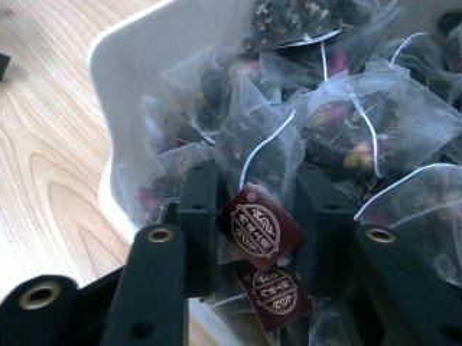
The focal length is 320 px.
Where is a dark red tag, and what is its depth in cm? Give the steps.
Position in the image: (257, 225)
Opposite edges: (232, 199), (284, 254)
Size in pixels = √((284 - 232)² + (254 - 199)²) = 76 px
Physical size ≈ 2.0 cm
Depth = focal length × physical size / size in pixels = 320 × 2.0 / 76 = 8.4 cm
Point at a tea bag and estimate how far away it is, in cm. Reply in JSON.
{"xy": [454, 206], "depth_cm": 8.9}
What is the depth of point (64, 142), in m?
0.21
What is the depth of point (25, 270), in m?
0.17
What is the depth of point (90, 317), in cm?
6.1
